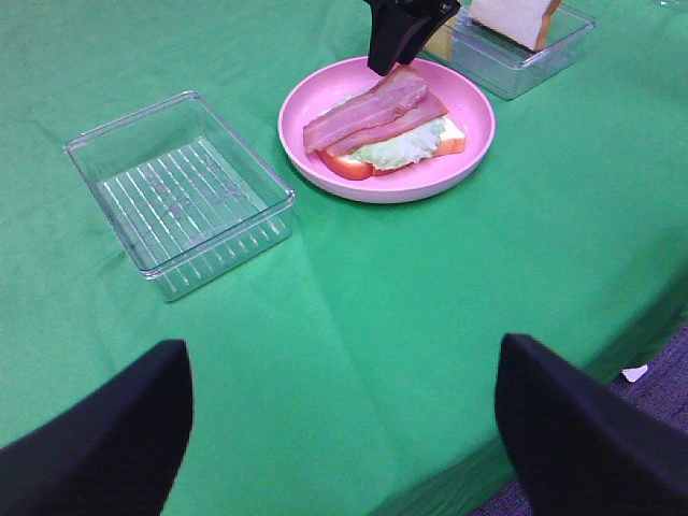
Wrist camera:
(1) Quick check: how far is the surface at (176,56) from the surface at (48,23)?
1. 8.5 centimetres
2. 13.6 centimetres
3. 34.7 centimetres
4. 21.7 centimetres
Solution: 4. 21.7 centimetres
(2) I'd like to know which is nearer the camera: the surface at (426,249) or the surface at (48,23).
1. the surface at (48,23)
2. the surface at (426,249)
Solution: 2. the surface at (426,249)
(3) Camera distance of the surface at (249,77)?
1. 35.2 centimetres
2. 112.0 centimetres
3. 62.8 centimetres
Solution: 3. 62.8 centimetres
